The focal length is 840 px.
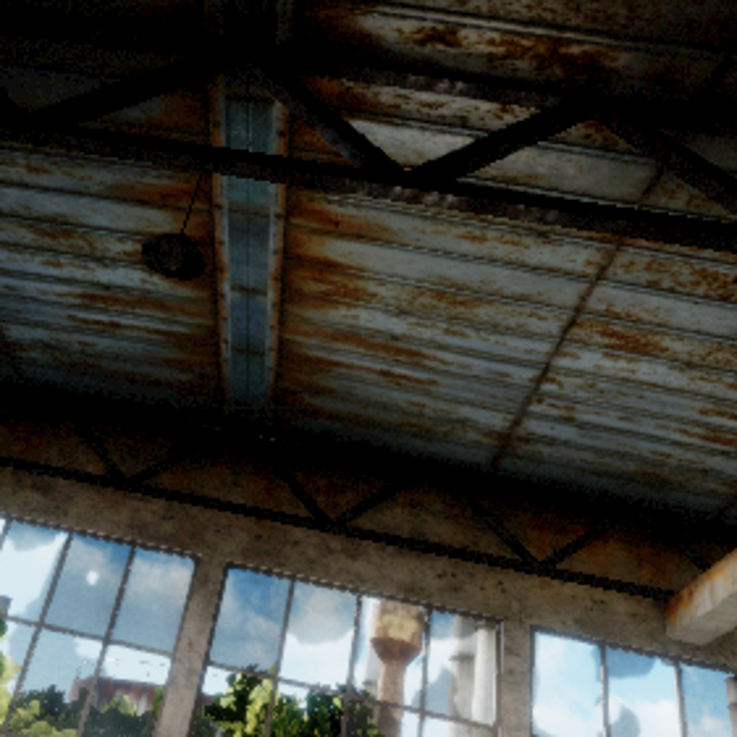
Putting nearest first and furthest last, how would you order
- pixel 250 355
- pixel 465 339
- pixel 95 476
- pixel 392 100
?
pixel 392 100 → pixel 465 339 → pixel 250 355 → pixel 95 476

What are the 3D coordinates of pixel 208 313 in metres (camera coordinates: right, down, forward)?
(-2.06, -0.73, 10.40)

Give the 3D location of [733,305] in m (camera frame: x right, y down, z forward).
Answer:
(3.53, -0.70, 8.93)

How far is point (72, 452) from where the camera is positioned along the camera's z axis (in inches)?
479

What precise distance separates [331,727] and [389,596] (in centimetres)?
1353

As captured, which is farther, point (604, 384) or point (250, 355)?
point (250, 355)

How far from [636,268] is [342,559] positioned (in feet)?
18.8

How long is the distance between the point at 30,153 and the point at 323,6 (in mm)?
3678

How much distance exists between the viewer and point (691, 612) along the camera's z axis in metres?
11.5

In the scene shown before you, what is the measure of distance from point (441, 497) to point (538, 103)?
6994 millimetres

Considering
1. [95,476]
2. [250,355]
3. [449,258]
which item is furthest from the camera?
[95,476]

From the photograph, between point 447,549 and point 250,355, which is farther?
point 447,549

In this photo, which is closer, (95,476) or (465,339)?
(465,339)

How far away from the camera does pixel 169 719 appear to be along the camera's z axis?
34.9ft

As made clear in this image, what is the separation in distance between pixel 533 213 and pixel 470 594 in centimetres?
709

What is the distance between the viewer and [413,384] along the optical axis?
11.1 m

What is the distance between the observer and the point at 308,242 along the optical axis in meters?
8.98

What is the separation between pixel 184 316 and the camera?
1050 centimetres

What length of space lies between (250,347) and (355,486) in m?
2.82

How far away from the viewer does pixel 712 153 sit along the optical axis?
7.30 metres

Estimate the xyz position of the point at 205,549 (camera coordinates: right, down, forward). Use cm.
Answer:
(-232, 244, 1176)

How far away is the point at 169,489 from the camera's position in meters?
12.1

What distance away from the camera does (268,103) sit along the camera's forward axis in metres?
7.36
